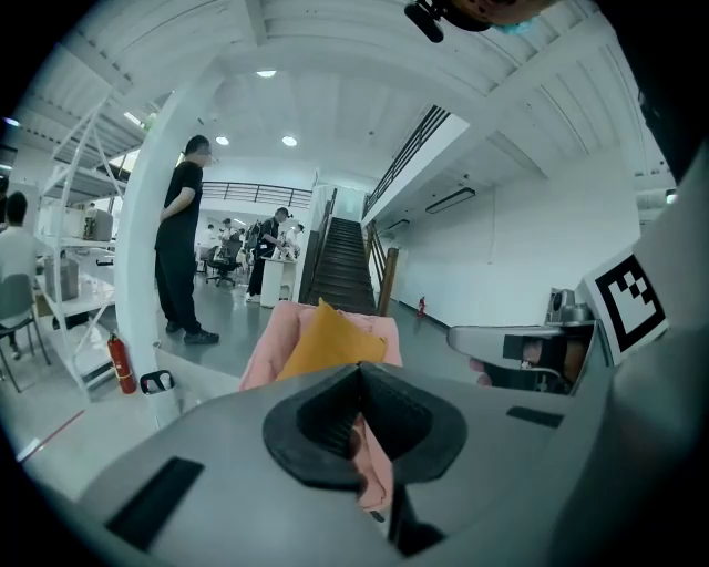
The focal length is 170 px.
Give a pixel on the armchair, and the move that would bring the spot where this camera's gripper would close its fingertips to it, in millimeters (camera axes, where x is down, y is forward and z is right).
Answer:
(277, 333), offset (180, 580, -355)

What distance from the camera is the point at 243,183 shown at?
547.3 centimetres

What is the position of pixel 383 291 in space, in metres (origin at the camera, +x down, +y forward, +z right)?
(0.175, 2.852, 0.489)

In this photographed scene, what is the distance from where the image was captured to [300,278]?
257.0 centimetres

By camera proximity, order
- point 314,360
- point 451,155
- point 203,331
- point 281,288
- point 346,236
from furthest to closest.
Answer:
point 346,236
point 281,288
point 451,155
point 203,331
point 314,360

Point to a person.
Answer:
[176,255]

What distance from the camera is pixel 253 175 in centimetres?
561.8

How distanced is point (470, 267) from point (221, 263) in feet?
15.491

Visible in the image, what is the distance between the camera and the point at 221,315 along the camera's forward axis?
1.724 m

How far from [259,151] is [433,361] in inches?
342.41

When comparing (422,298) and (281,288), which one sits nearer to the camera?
(281,288)

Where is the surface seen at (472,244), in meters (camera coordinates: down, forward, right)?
(-0.664, 2.583, 2.069)

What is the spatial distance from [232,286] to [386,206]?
12.831ft

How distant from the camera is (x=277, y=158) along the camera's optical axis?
19.009 ft

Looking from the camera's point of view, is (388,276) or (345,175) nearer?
(388,276)

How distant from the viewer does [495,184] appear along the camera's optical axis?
202.8cm

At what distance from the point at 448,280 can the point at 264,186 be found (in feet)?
23.579

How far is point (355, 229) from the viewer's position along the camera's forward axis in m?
5.978

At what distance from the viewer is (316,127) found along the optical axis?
444.5 centimetres
